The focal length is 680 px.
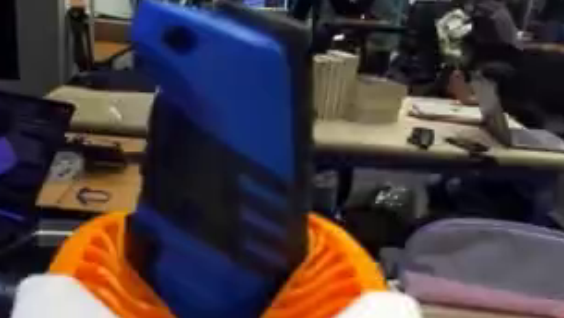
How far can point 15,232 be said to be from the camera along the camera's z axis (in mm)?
906

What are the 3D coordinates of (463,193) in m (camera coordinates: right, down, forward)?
(0.656, 0.127, 2.570)

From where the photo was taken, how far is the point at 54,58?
2.701m

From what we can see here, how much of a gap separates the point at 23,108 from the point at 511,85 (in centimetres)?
325.9

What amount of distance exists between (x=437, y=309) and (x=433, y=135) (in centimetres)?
149.3

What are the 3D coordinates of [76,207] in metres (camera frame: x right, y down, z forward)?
(-0.404, 0.097, 1.293)

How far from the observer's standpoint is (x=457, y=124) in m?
2.415

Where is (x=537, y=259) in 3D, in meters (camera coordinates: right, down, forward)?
(0.285, 0.114, 0.798)

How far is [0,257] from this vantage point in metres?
0.866

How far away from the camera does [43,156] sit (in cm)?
98.9

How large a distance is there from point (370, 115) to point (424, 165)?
341 mm

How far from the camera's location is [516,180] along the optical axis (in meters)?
2.272

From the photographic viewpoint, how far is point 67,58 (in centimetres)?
280.6

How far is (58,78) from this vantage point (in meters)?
2.714

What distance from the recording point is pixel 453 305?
80.5 centimetres
